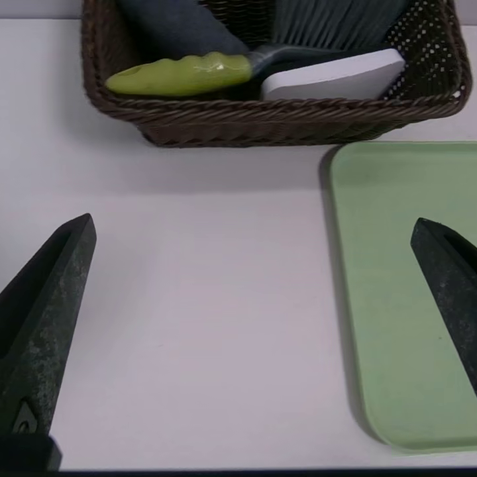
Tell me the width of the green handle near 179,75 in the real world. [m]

0.027

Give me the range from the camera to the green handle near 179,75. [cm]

31.7

